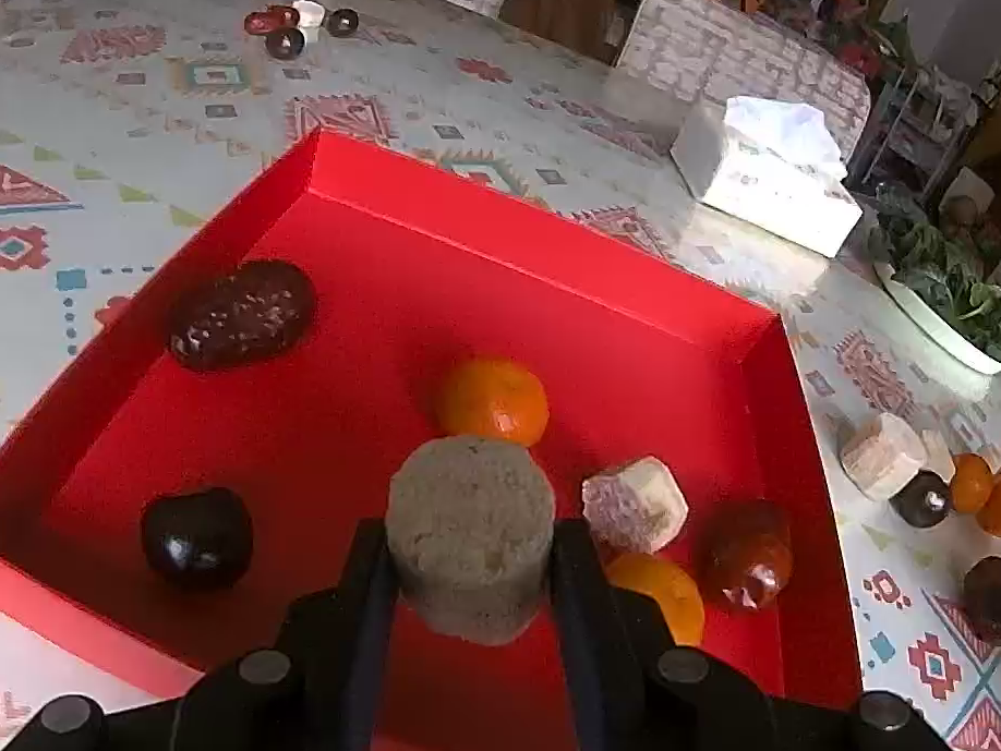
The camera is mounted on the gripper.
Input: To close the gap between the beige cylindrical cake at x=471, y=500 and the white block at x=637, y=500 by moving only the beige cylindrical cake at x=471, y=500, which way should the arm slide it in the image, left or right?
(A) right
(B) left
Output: A
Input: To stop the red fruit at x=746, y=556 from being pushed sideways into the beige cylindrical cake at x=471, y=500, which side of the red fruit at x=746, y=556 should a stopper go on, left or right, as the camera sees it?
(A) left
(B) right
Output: A
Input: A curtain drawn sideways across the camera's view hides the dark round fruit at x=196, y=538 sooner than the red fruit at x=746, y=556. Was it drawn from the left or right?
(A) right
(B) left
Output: B
